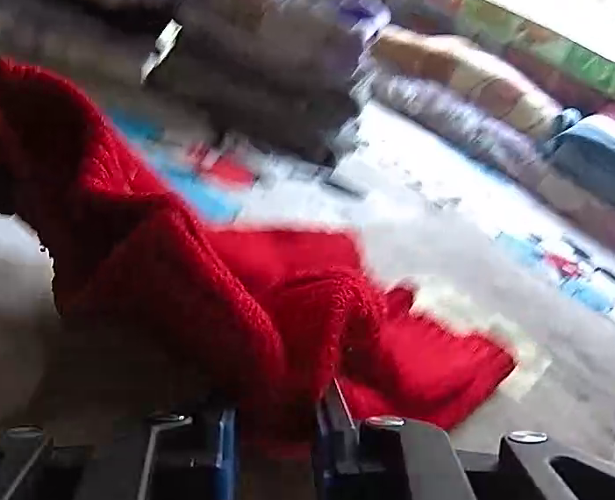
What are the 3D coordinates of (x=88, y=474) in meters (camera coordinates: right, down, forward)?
(-0.028, 0.029, 0.076)

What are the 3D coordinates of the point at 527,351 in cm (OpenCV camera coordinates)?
(19.1, 8.8, 53.9)

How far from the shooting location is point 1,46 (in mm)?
670

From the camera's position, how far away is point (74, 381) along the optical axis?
11.00 inches

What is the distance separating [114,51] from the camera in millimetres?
733

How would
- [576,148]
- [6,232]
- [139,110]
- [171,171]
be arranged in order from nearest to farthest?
[6,232], [171,171], [139,110], [576,148]

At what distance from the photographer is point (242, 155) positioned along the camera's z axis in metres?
0.695

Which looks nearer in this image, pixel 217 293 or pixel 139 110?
pixel 217 293

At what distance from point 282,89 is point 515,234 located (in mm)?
415

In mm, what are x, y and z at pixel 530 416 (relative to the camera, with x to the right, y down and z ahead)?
(158, 118, 434)

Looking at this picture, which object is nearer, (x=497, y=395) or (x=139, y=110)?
(x=497, y=395)

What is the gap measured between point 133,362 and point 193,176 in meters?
0.283

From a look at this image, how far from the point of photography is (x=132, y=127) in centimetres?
62.2

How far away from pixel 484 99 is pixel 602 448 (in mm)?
1286

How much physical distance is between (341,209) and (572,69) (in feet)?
4.721

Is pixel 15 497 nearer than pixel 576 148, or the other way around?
pixel 15 497

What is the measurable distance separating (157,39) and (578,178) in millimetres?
1029

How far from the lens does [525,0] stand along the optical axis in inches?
76.22

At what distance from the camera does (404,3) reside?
79.71 inches

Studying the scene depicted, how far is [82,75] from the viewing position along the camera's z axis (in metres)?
0.719

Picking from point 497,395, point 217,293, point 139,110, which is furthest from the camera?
point 139,110

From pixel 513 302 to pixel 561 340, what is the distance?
6.8 centimetres

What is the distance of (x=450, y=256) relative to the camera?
2.254ft
